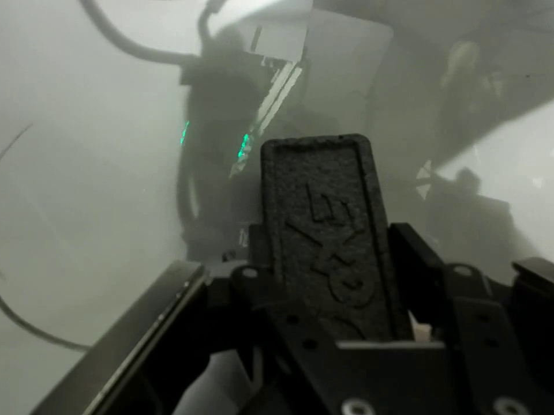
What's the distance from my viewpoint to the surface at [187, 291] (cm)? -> 11.2 centimeters
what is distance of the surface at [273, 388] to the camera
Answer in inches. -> 3.3 inches
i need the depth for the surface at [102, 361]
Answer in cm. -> 8.6 centimeters
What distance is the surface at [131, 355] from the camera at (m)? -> 0.087 meters
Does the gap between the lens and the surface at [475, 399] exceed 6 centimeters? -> yes
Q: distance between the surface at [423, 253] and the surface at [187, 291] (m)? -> 0.078 meters
